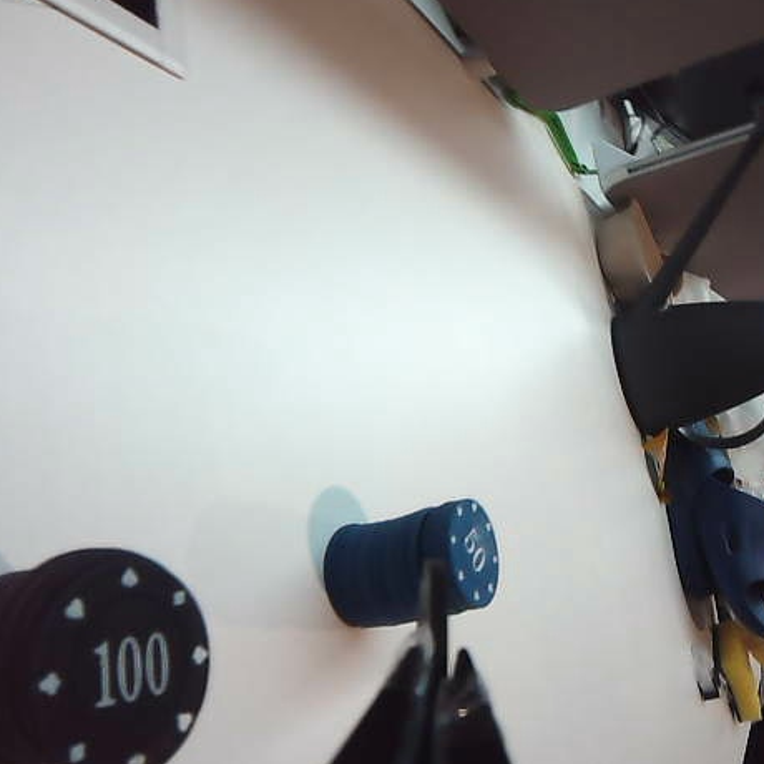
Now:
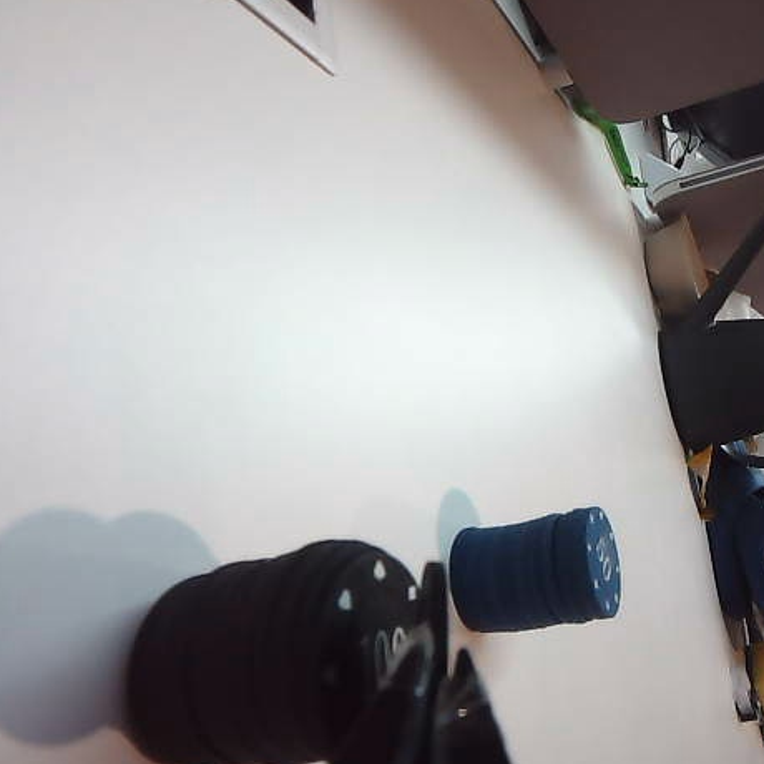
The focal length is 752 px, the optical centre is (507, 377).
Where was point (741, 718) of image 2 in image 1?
[703, 696]
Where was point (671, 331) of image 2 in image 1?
[624, 317]
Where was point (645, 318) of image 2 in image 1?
[595, 304]
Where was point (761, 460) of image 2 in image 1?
[719, 442]
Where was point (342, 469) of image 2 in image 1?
[184, 473]
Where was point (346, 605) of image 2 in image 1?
[76, 614]
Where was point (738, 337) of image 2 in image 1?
[687, 322]
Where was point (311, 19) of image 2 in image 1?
[153, 24]
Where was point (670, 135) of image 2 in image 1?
[632, 120]
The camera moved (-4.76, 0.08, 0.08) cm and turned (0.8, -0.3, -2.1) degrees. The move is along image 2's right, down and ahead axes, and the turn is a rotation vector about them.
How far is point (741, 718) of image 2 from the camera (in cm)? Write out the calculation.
Same point in image 1: (703, 696)
Lens distortion: small
Without the rotation = (703, 696) rotated by (-0.8, 0.3, 2.1) degrees = (696, 716)
Shift in x = 696 − 741 = -45 px
Pixels from centre = 696 − 507 = 189 px
Depth = (focal length × move right − pixels from centre × move ahead) / shift = (752 × (-4.76) − 189 × 0.08) / (-45) = (-3579.52 − 15.12) / (-45) = -3594.64 / (-45) = 79.9 cm
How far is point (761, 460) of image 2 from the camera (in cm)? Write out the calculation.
Same point in image 1: (719, 442)
Lens distortion: small
Without the rotation = (719, 442) rotated by (-0.8, 0.3, 2.1) degrees = (721, 461)
Shift in x = 721 − 761 = -40 px
Pixels from centre = 721 − 507 = 214 px
Depth = (focal length × move right − pixels from centre × move ahead) / shift = (752 × (-4.76) − 214 × 0.08) / (-40) = (-3579.52 − 17.12) / (-40) = -3596.64 / (-40) = 89.9 cm
